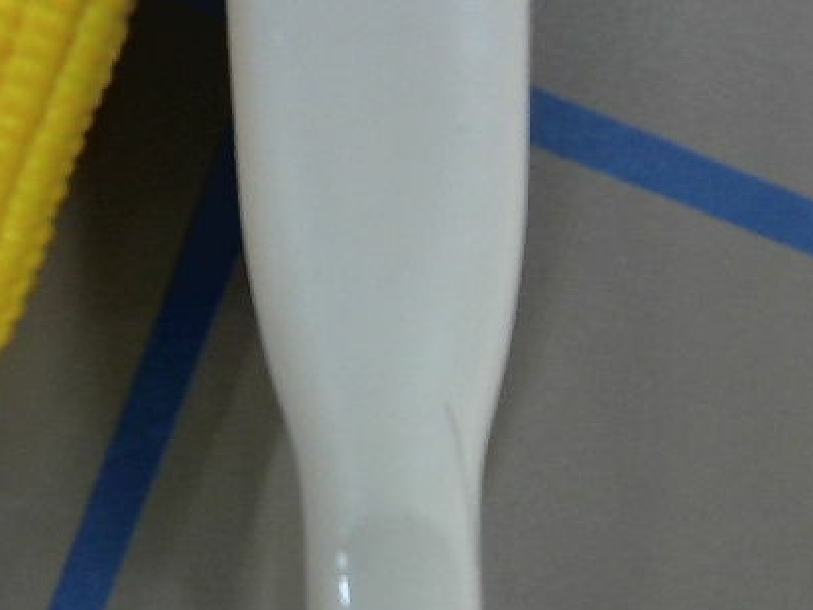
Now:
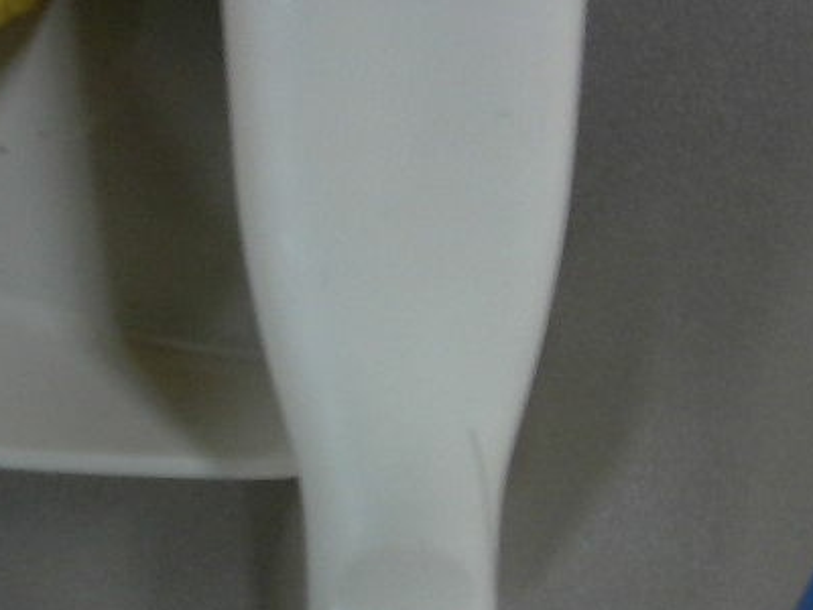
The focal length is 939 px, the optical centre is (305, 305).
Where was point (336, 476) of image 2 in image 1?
moved
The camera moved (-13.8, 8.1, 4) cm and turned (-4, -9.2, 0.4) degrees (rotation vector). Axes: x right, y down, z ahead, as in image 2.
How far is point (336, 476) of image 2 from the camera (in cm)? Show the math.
Same point in image 1: it moved, so can't triangulate
Estimated depth ≈ 10.8 cm
